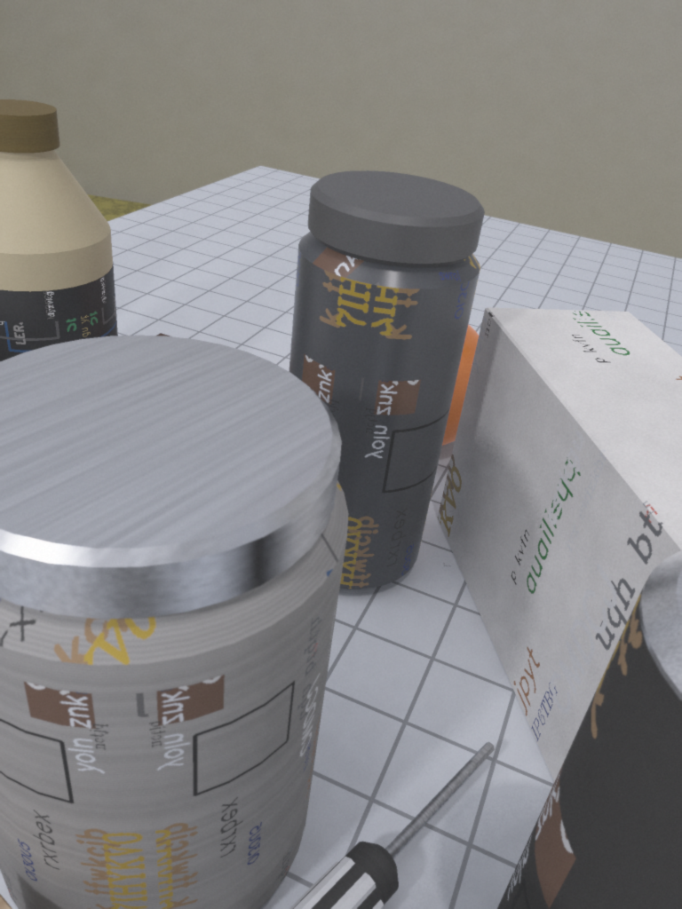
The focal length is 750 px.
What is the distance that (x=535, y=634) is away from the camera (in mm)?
248

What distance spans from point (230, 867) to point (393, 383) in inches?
5.65

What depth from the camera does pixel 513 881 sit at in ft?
0.551

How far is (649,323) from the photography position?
57.5cm

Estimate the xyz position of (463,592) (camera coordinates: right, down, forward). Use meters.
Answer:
(0.050, 0.056, 0.306)

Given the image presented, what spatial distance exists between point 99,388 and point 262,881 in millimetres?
126

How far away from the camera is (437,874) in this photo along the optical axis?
0.210 m

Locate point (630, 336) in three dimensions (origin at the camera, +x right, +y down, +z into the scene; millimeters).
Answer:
(107, -44, 277)

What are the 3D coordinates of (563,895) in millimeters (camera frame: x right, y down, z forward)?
(41, 82, 139)

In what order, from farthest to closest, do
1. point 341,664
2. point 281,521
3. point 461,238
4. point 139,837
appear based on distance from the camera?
point 341,664
point 461,238
point 139,837
point 281,521

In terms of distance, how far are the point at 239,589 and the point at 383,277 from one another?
128 mm

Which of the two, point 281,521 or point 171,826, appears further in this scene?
point 171,826

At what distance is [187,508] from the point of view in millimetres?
123

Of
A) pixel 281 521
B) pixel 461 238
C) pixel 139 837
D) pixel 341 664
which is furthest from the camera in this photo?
pixel 341 664

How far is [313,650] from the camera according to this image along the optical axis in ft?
0.492

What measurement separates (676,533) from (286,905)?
140mm

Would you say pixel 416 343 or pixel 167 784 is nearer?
pixel 167 784

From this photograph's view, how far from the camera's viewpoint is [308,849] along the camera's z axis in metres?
0.212

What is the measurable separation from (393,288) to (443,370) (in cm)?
3.8

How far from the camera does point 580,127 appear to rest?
2.840 meters

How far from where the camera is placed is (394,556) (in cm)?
28.9

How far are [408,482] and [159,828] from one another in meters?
0.150
